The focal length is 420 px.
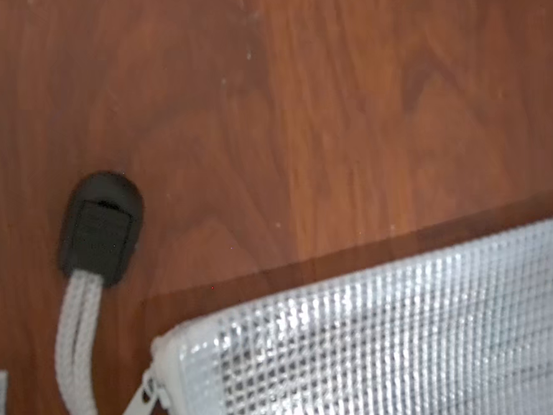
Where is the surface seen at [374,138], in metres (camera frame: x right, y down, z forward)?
(0.023, -0.016, 0.110)

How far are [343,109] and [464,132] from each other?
3.6cm

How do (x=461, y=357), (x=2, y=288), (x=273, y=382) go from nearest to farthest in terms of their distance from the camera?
1. (x=2, y=288)
2. (x=273, y=382)
3. (x=461, y=357)

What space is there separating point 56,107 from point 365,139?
0.072 metres

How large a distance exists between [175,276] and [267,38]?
5.5 cm

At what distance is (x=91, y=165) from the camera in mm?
83

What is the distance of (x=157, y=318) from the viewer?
0.090 m

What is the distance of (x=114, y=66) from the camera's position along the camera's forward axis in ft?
0.275

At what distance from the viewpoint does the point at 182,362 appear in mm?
87

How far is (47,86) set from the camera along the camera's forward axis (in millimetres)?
78

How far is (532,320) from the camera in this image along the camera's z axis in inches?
4.99

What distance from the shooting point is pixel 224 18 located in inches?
3.66

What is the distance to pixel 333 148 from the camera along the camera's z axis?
106 mm

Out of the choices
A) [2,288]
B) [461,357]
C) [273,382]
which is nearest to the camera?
[2,288]

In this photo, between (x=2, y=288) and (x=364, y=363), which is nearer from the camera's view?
(x=2, y=288)

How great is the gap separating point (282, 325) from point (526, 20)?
100 mm

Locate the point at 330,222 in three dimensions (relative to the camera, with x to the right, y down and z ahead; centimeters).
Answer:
(1.2, 0.4, 10.7)

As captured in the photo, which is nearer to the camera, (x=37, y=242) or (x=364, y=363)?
(x=37, y=242)

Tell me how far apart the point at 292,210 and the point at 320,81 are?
0.096 ft

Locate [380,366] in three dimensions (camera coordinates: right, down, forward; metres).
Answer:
(0.025, 0.037, 0.109)

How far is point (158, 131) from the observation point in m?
0.088

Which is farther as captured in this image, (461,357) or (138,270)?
(461,357)

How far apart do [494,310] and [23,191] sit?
0.394ft
